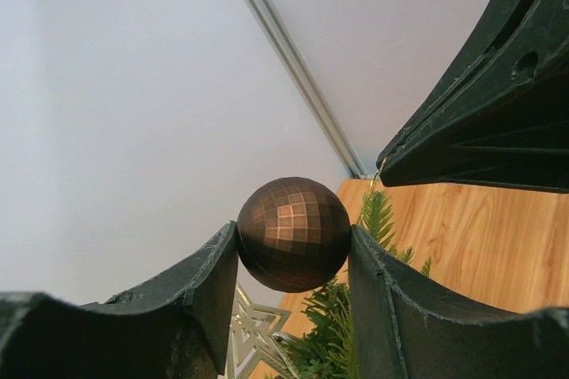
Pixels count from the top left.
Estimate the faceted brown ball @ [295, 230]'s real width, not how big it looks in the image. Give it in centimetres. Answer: From the image, the width of the faceted brown ball @ [295, 230] is estimated at 4 cm.
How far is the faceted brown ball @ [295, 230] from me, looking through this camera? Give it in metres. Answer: The faceted brown ball @ [295, 230] has a depth from the camera of 0.12 m.
